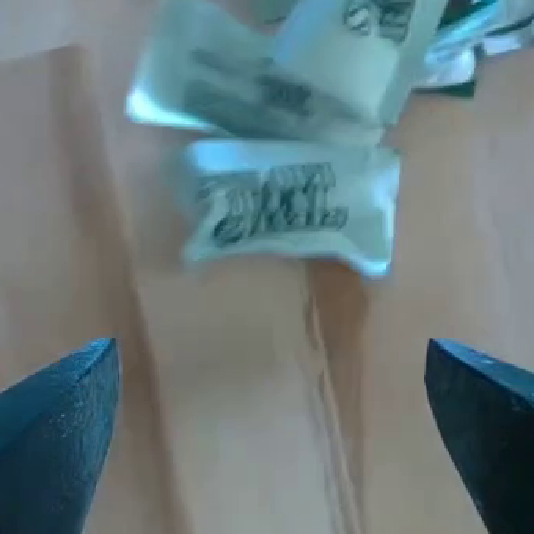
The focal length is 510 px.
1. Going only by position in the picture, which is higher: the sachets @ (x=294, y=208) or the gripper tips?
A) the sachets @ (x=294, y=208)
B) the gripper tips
A
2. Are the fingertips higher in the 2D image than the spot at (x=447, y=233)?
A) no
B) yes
A
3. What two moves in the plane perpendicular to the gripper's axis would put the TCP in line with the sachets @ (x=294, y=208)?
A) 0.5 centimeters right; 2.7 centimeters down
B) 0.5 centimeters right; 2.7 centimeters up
B
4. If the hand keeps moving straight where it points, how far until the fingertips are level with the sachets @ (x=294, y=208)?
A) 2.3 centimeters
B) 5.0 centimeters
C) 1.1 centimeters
A
